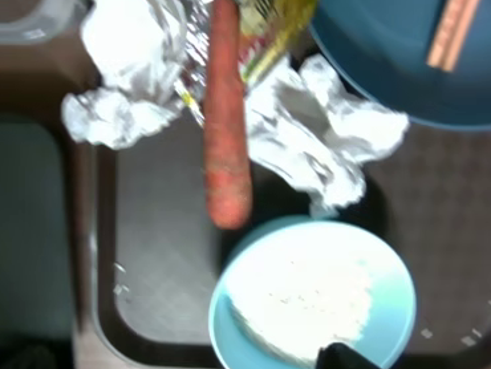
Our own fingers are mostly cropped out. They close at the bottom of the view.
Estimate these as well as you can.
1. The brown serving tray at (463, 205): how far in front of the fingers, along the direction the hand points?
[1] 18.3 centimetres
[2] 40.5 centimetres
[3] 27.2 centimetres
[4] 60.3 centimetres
1
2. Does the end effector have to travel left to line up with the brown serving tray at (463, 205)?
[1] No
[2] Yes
1
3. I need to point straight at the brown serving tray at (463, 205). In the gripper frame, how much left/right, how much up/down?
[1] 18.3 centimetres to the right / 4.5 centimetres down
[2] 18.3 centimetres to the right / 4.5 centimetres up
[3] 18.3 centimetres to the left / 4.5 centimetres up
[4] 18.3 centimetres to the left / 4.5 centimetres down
1
